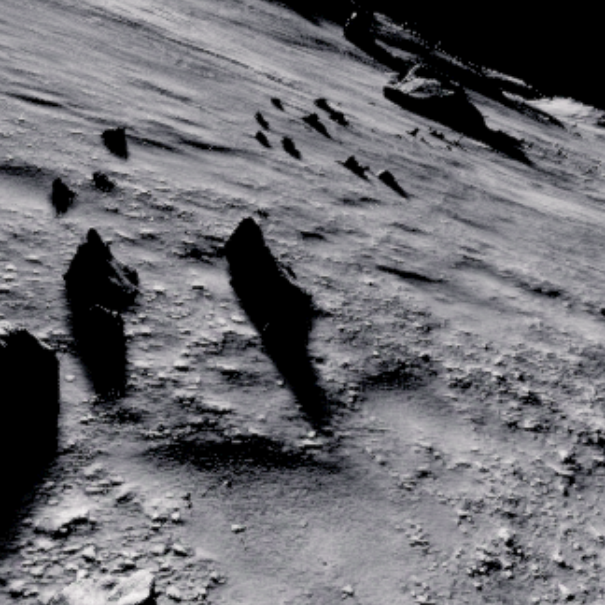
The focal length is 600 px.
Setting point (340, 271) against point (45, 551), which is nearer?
point (45, 551)

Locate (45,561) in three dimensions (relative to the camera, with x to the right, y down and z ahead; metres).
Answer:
(-0.99, 0.99, 2.81)

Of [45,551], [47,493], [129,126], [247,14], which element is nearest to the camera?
[45,551]

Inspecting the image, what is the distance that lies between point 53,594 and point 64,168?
4.78 metres

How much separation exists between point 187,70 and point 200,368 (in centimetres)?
1230

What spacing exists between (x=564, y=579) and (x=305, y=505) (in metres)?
1.58

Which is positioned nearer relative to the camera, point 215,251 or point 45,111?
point 215,251

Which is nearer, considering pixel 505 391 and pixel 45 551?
pixel 45 551

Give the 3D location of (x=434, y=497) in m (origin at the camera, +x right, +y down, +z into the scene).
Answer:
(0.83, 1.17, 3.86)

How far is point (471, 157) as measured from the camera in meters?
20.7

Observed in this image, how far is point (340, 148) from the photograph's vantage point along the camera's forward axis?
12.6m

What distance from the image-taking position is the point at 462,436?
14.9 feet

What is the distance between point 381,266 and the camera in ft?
23.4

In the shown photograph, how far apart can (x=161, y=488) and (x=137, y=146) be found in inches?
225

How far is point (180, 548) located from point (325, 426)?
1.32m

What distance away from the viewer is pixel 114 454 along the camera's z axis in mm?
3408

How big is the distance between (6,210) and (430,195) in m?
8.19

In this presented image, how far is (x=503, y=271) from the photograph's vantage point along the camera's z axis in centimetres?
868

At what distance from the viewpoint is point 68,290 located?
4.57m

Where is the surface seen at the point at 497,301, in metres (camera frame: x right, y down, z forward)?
(2.49, -0.02, 7.43)

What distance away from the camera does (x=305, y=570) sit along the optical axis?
314 cm

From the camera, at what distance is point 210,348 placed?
450 cm

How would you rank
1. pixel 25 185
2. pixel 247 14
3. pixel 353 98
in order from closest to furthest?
pixel 25 185, pixel 353 98, pixel 247 14
